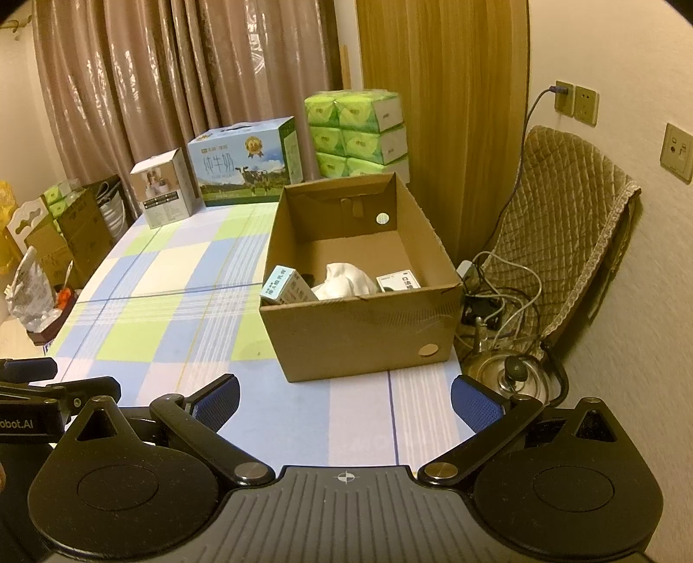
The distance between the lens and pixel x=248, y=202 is 83.4 cm.
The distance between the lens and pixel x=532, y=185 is 76.3 cm.
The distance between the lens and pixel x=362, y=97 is 63.9 cm.
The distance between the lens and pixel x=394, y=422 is 35.7 cm.
